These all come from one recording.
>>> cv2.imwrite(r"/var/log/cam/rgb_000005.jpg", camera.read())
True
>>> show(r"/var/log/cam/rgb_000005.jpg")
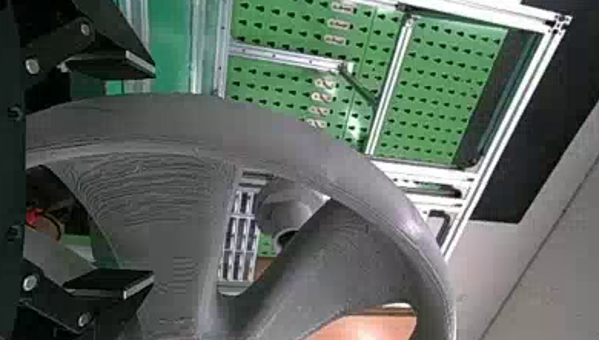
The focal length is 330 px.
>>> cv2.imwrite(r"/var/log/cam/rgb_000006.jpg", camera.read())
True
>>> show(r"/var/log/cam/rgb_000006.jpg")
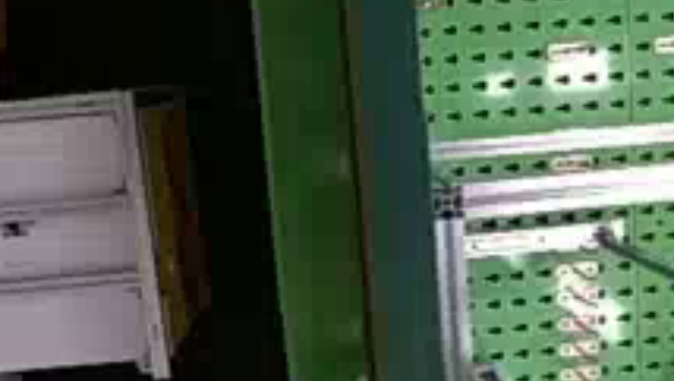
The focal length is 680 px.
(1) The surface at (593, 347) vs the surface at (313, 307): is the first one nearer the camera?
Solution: no
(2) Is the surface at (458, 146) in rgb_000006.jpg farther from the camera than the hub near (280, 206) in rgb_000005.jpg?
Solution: yes
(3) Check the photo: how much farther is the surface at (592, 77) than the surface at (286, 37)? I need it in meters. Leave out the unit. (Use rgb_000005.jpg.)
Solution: 0.27
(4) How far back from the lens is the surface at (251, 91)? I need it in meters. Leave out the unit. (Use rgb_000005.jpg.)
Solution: 1.18
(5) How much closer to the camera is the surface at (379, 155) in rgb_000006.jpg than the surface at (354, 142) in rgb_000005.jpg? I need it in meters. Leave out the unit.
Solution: 0.99
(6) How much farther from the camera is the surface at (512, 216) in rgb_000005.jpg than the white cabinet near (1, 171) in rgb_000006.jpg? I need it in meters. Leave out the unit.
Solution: 0.89
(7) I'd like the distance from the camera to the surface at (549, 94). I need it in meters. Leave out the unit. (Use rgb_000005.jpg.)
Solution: 1.40
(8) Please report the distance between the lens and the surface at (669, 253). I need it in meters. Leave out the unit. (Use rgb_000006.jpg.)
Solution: 1.24
